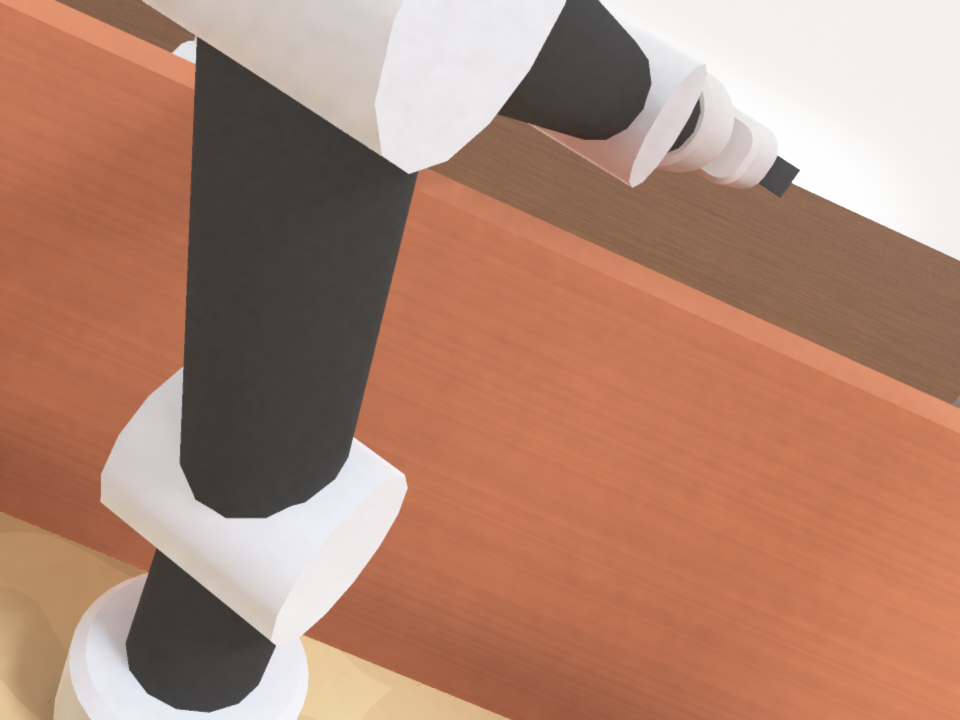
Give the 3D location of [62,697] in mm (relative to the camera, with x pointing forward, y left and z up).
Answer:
(312, 126, -102)

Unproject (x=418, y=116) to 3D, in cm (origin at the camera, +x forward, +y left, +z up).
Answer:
(15.9, 0.9, 3.8)

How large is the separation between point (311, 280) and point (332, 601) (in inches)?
5.22

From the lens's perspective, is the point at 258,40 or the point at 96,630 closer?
the point at 258,40

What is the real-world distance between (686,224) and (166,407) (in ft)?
10.808

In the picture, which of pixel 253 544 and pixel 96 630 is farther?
pixel 96 630

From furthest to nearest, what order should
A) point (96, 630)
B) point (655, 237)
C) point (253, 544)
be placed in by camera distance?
point (655, 237)
point (96, 630)
point (253, 544)

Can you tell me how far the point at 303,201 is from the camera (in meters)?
0.182

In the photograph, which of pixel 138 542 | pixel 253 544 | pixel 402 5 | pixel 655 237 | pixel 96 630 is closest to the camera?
pixel 402 5

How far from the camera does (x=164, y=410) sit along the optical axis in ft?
0.877

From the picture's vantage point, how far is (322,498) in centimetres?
26.0

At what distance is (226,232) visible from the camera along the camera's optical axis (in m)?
0.193

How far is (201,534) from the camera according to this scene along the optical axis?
26.2 cm

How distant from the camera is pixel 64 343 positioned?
15.15 inches

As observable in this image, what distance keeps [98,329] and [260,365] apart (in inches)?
7.47

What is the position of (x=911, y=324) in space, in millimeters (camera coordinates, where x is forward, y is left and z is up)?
(3528, -1476, 121)

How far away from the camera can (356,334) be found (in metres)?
0.218

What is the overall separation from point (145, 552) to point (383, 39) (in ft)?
1.127

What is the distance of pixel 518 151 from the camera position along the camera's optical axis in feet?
11.023

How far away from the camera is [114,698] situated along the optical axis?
0.984ft

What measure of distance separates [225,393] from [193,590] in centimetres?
8.2

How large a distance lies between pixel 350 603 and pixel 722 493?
0.529 feet
